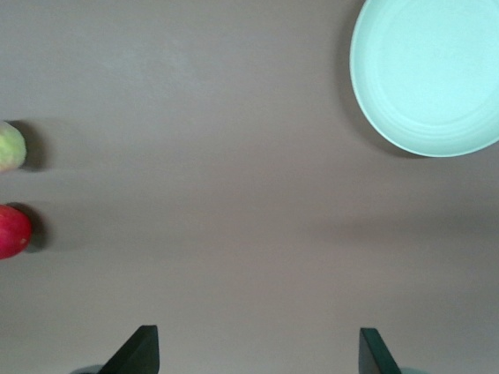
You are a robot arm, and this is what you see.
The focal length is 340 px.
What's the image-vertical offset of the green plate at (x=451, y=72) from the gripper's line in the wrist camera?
up: 19.6 cm

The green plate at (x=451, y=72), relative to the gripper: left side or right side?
right

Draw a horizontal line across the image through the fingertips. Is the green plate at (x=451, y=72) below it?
no

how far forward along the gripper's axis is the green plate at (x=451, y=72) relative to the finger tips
26.5 cm

